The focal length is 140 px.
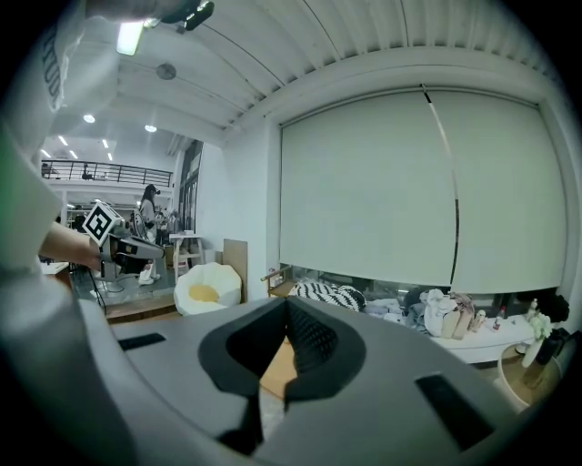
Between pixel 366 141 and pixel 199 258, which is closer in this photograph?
pixel 366 141

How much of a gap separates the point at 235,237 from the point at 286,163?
4.017 feet

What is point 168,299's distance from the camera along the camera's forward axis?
1396 mm

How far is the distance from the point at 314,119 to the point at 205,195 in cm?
247.5

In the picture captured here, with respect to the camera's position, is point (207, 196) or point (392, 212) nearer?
point (392, 212)

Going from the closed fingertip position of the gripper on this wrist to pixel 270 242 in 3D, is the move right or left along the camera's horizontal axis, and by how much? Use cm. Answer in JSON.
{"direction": "left", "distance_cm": 19.4}

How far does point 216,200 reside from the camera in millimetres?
2275

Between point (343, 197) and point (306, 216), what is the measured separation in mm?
427

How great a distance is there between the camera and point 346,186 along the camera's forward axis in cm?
118.2

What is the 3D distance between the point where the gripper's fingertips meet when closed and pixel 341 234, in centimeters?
123.2

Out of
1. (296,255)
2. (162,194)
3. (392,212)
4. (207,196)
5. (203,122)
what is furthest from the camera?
(162,194)

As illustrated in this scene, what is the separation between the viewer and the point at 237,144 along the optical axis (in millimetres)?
1893

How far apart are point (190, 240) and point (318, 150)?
2510mm

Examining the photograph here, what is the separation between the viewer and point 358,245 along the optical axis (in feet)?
3.724

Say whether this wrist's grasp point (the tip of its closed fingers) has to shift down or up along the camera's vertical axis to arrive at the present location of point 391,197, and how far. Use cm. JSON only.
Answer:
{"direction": "up", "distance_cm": 32.7}

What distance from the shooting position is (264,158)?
1.532m

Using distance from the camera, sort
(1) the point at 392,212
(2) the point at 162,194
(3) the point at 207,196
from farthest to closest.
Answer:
1. (2) the point at 162,194
2. (3) the point at 207,196
3. (1) the point at 392,212

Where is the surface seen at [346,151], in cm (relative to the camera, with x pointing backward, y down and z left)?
(-116.0, -77.0, -56.2)

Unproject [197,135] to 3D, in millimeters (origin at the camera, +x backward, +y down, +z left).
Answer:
(-1718, -1559, 1461)

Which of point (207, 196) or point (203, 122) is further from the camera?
point (207, 196)

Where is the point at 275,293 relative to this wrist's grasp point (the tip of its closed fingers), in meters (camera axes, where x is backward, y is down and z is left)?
(-0.962, 0.461, 0.098)

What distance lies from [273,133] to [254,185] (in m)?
0.722

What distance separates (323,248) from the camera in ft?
4.400

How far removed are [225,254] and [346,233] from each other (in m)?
1.812

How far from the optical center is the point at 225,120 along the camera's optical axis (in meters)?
1.768

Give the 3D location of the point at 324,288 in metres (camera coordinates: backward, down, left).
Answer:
(-1.048, 0.463, -0.295)

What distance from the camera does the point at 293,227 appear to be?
155.9cm
